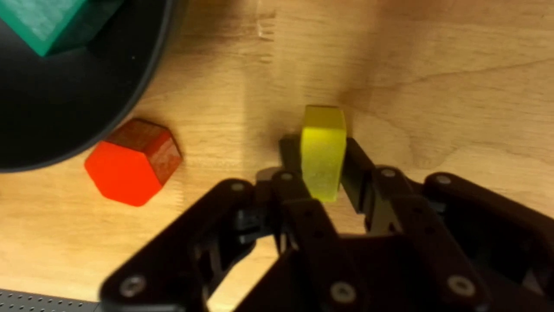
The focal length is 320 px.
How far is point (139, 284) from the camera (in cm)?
7.6
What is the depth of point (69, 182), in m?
0.22
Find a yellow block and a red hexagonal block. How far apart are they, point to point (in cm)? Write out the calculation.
Yellow block: at (323, 151), depth ~ 14.5 cm
Red hexagonal block: at (125, 173), depth ~ 16.3 cm
Offset across the image ~ 10.0 cm
Depth offset = 16.3 - 14.5 = 1.8 cm
Total distance = sqrt(offset across the image**2 + depth offset**2) = sqrt(10.0**2 + 1.8**2) = 10.2 cm
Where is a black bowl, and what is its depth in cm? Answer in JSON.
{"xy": [158, 56], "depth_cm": 10.7}
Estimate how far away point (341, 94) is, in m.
0.16
